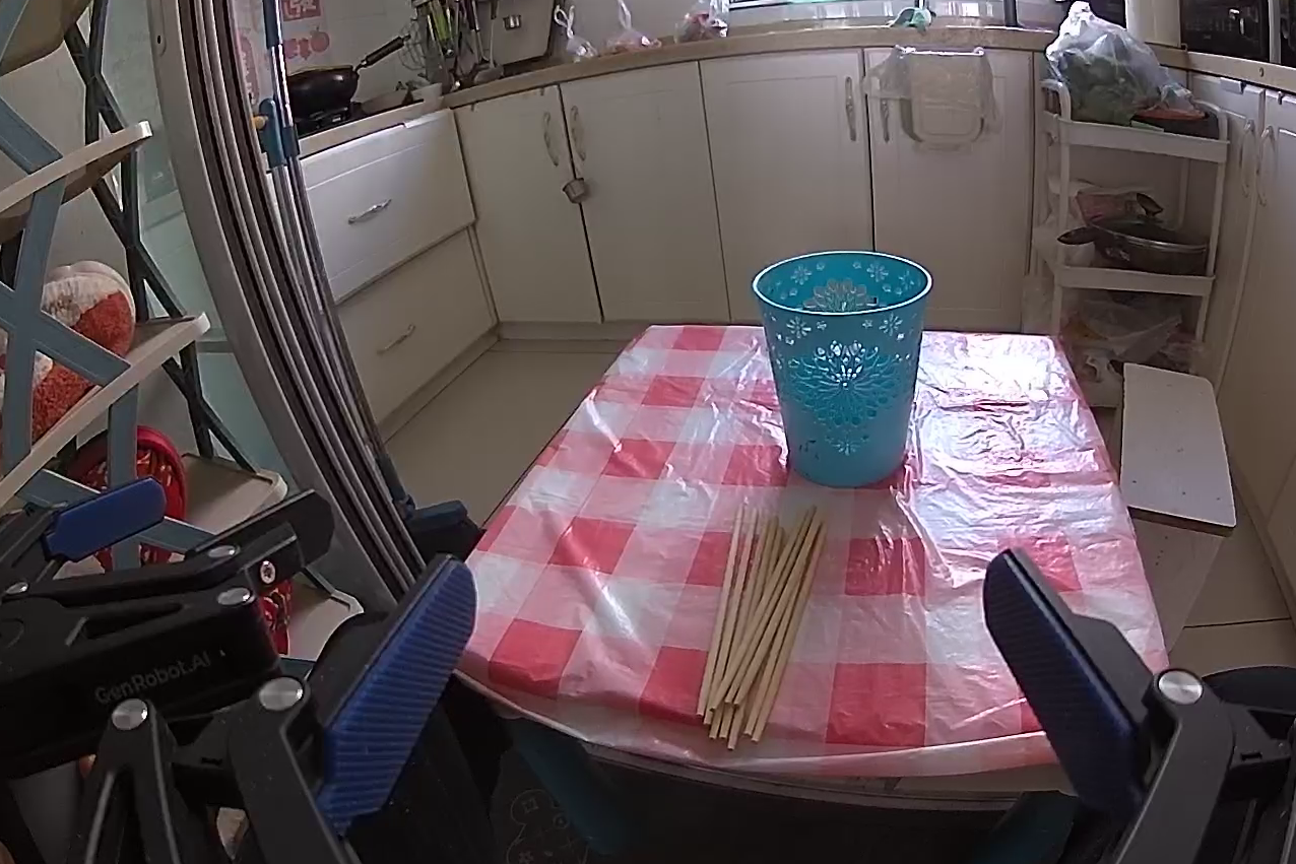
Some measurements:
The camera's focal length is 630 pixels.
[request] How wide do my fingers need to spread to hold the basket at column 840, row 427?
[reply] Maybe 107mm.
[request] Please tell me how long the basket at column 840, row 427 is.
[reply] 195mm or so.
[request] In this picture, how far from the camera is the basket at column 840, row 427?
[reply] Looks like 461mm.
